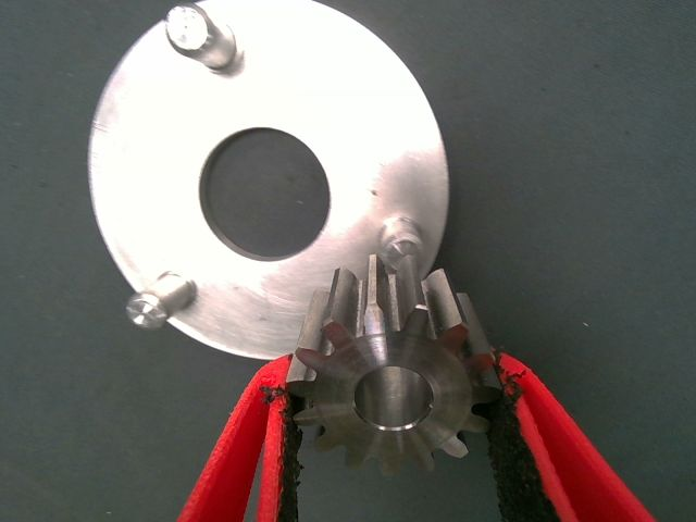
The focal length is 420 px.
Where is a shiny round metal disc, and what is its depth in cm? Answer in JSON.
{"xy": [310, 75], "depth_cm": 14.5}
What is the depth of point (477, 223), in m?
0.162
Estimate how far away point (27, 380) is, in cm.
19.8
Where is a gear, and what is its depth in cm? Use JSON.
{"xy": [385, 374], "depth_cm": 8.2}
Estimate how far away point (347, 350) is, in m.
0.077
